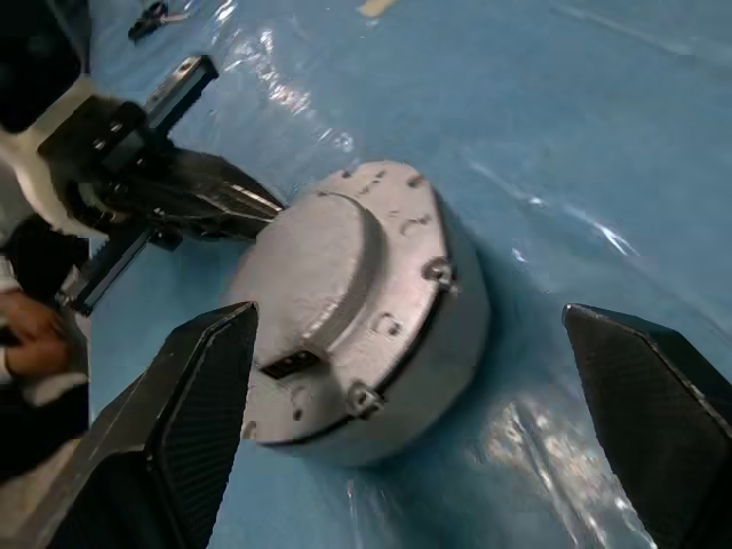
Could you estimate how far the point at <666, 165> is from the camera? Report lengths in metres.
roughly 0.14 m
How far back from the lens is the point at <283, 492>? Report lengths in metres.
roughly 0.16 m
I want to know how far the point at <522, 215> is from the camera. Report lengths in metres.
roughly 0.16 m
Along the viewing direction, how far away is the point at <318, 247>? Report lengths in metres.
roughly 0.13 m
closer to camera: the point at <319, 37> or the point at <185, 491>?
the point at <185, 491>
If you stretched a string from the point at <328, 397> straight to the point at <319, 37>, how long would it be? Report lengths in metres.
roughly 0.28 m
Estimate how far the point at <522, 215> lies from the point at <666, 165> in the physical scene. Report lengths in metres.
roughly 0.04 m
